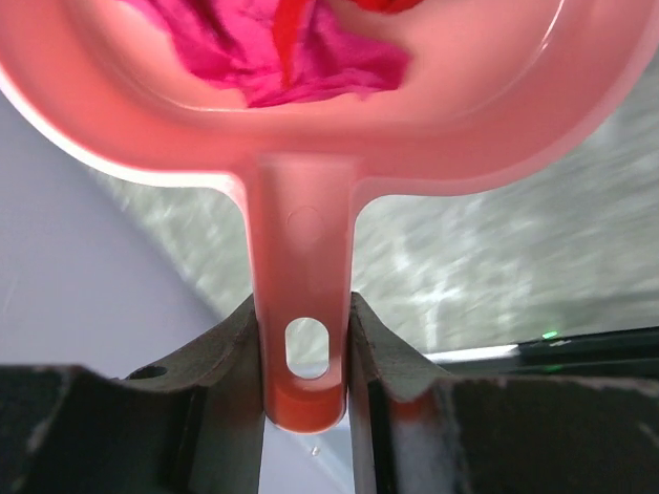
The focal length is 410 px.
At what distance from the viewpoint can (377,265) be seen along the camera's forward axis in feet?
0.892

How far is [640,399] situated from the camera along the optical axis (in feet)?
0.107

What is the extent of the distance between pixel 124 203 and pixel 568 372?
0.340 m

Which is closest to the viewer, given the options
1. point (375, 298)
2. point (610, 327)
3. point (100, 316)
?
point (610, 327)

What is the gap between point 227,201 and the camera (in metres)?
0.283

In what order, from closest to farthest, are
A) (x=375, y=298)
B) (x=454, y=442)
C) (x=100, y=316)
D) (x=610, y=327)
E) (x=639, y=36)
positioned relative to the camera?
1. (x=454, y=442)
2. (x=639, y=36)
3. (x=610, y=327)
4. (x=375, y=298)
5. (x=100, y=316)

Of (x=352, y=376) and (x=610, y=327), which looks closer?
(x=352, y=376)

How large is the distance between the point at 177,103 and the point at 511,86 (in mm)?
89

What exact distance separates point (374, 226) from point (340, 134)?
0.489ft

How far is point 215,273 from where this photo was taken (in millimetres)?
337

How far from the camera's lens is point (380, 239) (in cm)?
25.8

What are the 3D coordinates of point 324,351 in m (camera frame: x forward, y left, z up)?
(0.350, 0.004, -0.089)

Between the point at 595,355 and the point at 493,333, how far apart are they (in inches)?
2.35

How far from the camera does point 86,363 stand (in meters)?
0.315

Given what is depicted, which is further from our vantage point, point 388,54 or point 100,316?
point 100,316

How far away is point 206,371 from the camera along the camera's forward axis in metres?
0.075

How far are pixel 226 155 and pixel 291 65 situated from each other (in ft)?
0.100

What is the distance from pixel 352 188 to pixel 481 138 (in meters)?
0.035

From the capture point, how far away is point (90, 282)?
0.329m

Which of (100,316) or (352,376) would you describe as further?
(100,316)

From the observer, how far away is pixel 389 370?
0.077 metres

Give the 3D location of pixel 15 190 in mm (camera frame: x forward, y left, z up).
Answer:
(300, 232, 42)

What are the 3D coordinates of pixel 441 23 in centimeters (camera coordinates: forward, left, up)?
(10.3, -2.8, 5.6)
